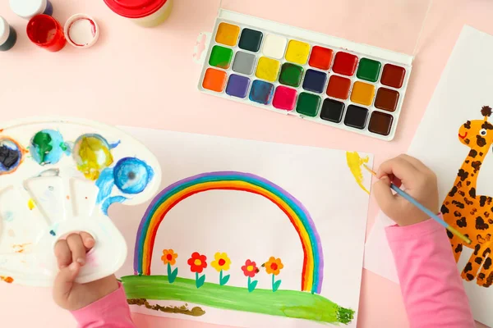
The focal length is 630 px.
Where along the depth axis is the paint pan at x=306, y=75, counting from the camera? No need to be exact.
0.69 m
So how far away from us is the paint bottle at x=46, y=33 in this picture? No need to be exact.
0.71 m
Next, the distance between the paint pan at x=306, y=75 and the paint bottle at x=46, y=33. No need to be exact.
0.30 m
Find the depth of the paintbrush. No need to be exact.
0.63 m
depth of the point at x=428, y=97
No need to be exact.
0.68 m
